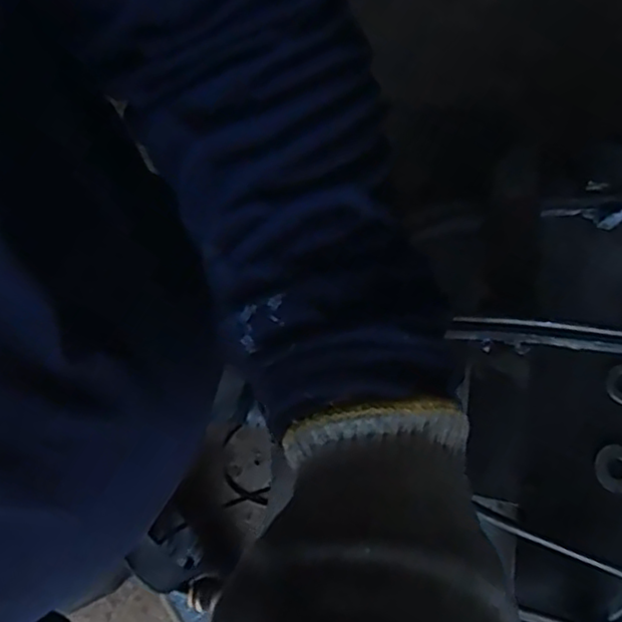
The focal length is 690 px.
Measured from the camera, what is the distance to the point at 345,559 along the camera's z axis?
20.9 centimetres

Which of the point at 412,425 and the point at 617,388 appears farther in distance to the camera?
the point at 617,388

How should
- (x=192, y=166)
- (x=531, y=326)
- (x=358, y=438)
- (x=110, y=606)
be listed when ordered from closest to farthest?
(x=358, y=438) → (x=192, y=166) → (x=531, y=326) → (x=110, y=606)

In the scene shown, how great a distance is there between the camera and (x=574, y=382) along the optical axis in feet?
1.360

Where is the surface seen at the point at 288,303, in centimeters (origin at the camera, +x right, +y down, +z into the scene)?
(-0.8, -0.3, 24.2)

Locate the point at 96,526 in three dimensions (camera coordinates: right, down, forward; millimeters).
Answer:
(-88, 88, 289)

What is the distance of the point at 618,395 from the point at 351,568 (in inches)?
10.51

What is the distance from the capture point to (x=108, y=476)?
282 millimetres

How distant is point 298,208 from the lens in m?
0.247

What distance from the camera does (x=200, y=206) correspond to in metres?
0.260

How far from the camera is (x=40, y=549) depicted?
0.271 meters

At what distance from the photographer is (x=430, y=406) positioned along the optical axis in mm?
238

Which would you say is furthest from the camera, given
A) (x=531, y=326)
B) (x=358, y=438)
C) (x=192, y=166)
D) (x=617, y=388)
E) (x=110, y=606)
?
(x=110, y=606)

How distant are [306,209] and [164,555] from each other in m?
0.313

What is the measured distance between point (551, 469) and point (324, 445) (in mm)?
216

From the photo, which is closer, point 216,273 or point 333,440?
point 333,440

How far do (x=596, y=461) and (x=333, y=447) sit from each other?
231 millimetres

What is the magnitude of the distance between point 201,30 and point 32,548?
0.201 metres

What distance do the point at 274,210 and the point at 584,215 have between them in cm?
26.8

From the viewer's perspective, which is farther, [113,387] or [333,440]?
[113,387]

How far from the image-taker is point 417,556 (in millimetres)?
209

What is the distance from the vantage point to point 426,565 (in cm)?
20.8

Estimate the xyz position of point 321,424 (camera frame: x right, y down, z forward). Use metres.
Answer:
(0.004, 0.039, 0.236)
